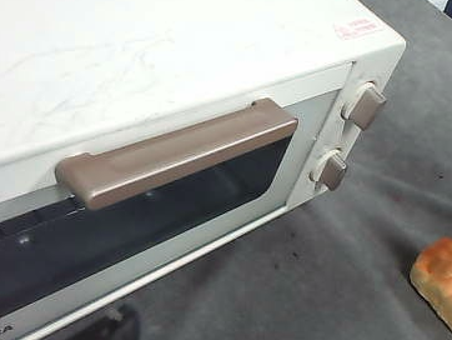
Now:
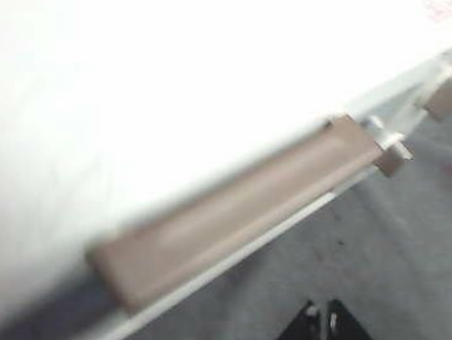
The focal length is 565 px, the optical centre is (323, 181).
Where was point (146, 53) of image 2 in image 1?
[108, 43]
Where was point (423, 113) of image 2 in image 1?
[355, 130]
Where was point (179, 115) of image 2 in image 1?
[129, 81]
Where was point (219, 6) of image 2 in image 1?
[166, 20]
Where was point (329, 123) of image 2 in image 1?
[253, 102]
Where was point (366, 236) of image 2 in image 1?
[318, 249]
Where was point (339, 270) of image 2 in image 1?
[292, 275]
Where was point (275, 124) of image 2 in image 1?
[205, 92]
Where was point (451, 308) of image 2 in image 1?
[398, 309]
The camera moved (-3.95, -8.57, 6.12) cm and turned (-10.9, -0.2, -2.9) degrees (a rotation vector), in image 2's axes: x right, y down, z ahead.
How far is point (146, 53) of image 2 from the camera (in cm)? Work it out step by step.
In image 1: (108, 43)
Lens distortion: small
With the camera's turn undone = (108, 43) rotated by (10.9, 0.2, 2.9) degrees = (106, -89)
Disparity in y = -89 − 53 = -142 px
Pixels from centre = -89 − 181 = -270 px
Depth = (focal length × move down − pixels from centre × move ahead) / disparity = (565 × (-8.57) − (-270) × 6.12) / (-142) = (-4842.05 − (-1652.4)) / (-142) = -3189.65 / (-142) = 22.5 cm
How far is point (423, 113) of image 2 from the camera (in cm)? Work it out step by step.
In image 1: (355, 130)
Lens distortion: small
With the camera's turn undone = (355, 130) rotated by (10.9, 0.2, 2.9) degrees = (364, 20)
Disparity in y = 20 − 113 = -93 px
Pixels from centre = 20 − 181 = -161 px
Depth = (focal length × move down − pixels from centre × move ahead) / disparity = (565 × (-8.57) − (-161) × 6.12) / (-93) = (-4842.05 − (-985.32)) / (-93) = -3856.73 / (-93) = 41.5 cm
